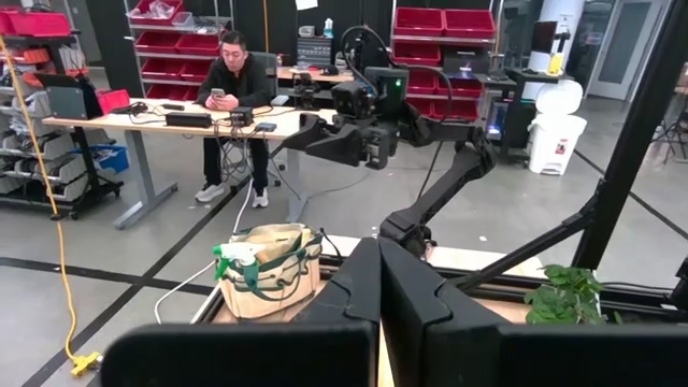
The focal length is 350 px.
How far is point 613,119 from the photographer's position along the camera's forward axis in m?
5.146

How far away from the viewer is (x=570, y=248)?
2471 millimetres

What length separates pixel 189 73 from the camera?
15.320ft

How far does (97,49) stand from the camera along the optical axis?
194.34 inches

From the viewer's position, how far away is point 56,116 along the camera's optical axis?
2.190 m

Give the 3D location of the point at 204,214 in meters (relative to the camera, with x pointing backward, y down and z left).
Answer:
(-2.746, 0.141, 1.125)

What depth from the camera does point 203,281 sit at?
2.038 metres

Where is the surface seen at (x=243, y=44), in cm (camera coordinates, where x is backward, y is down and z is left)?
(-263.6, -115.8, 78.8)

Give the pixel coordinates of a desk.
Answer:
[194, 109]

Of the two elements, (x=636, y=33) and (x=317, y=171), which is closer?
(x=317, y=171)

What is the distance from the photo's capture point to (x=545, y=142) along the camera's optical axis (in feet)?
11.426

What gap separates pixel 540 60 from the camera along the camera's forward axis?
3485 millimetres

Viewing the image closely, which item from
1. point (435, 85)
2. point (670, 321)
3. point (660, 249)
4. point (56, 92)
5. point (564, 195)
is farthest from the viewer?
point (435, 85)

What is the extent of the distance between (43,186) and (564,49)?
4.780m

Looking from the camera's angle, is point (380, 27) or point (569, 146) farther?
point (380, 27)

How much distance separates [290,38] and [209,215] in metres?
3.038

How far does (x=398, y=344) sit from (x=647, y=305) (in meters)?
0.941

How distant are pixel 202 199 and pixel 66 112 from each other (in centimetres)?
108.0
